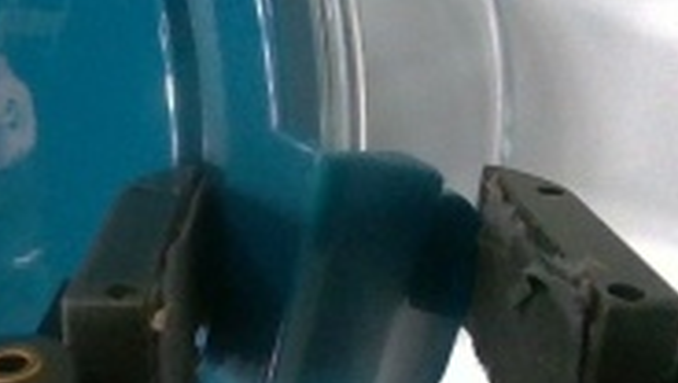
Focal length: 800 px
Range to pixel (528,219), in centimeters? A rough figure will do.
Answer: Pixel (528,219) sits about 9 centimeters away.
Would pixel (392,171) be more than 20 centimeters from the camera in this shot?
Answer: No
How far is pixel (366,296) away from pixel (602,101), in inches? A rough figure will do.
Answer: Somewhere around 3 inches.
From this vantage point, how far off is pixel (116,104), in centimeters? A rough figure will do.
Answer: Around 12 centimeters.
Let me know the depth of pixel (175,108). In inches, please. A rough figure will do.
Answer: Pixel (175,108) sits about 4 inches away.
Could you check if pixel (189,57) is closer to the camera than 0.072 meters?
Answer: No
